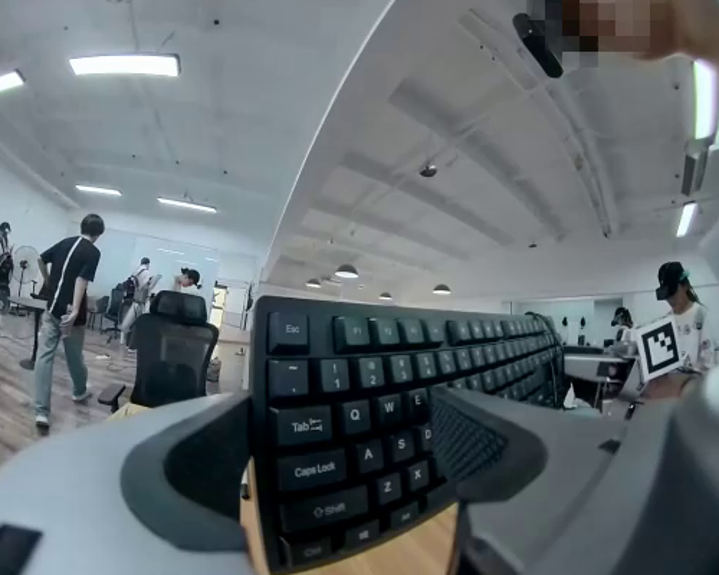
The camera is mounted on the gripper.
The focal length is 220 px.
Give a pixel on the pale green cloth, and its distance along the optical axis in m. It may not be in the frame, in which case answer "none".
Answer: none
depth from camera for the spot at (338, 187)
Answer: 3.81 m.
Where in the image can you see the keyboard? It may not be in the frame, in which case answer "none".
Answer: (370, 417)
